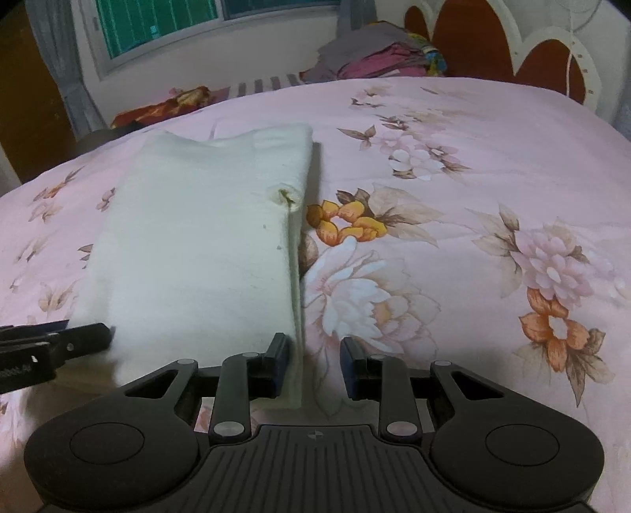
Question: distance from camera to the spot at (299, 410)? Measure in centimeters.
Answer: 13.7 cm

Question: Which of these two is further from the camera: the spot at (146, 67), the spot at (546, 190)?
Answer: the spot at (146, 67)

Question: State how much farther from the camera the spot at (258, 100) is than the spot at (154, 264). Measure in centimeters.
Answer: 26.7 cm

Question: Work out how far the spot at (96, 98) is from the spot at (146, 67). Measure in centimeters.
Answer: 43.3 cm

